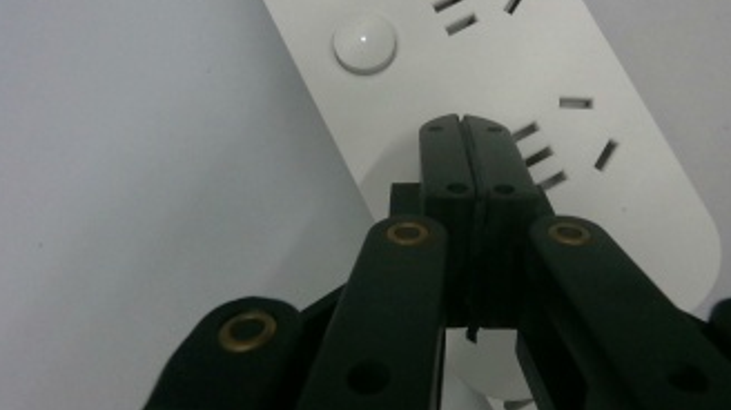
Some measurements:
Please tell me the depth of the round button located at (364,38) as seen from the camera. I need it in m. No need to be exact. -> Looks like 0.11 m.
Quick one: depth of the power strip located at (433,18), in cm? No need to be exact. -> Estimated at 11 cm.
